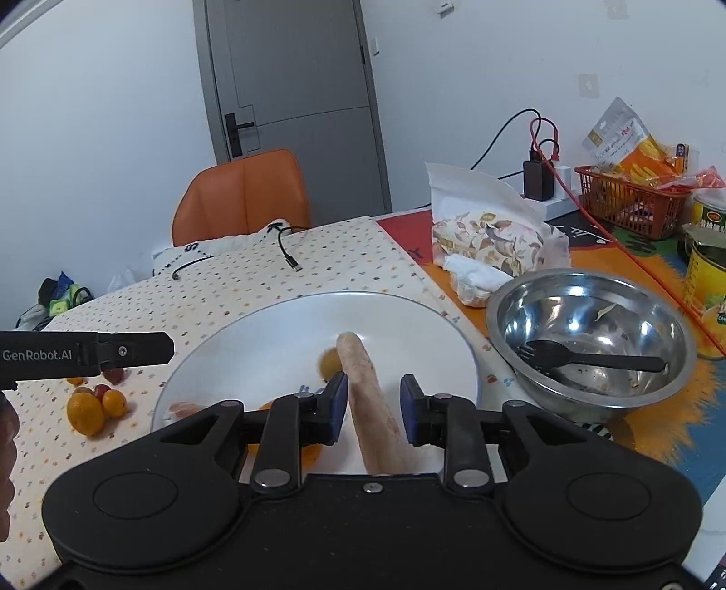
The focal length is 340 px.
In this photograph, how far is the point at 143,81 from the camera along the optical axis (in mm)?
1151

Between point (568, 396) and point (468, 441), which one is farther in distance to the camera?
point (568, 396)

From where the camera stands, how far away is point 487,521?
0.147 ft

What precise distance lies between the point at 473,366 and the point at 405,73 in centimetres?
143.4

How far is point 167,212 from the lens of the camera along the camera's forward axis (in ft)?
4.94

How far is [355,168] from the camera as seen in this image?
5.717 ft

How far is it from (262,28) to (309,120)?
0.60 m

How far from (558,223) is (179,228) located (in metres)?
0.99

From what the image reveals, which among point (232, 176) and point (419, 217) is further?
point (232, 176)

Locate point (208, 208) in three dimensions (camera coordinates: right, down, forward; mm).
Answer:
(-510, -279, 933)

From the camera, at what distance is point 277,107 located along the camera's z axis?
4.821ft

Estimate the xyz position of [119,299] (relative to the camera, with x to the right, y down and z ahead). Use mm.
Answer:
(-454, 0, 480)

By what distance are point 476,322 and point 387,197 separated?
1694 millimetres

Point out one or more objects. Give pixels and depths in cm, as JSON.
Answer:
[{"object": "steel bowl", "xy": [590, 341], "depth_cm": 21.1}, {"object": "round fruit", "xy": [328, 361], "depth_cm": 22.8}, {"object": "red basket", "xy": [630, 204], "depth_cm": 40.4}, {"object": "plate", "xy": [281, 336], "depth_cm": 26.9}, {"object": "tissue pack", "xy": [490, 240], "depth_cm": 31.2}]

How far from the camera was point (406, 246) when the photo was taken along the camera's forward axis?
0.47 meters

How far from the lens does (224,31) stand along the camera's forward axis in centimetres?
118.1

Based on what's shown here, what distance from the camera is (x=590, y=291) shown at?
220mm

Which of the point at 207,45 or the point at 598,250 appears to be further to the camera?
the point at 207,45
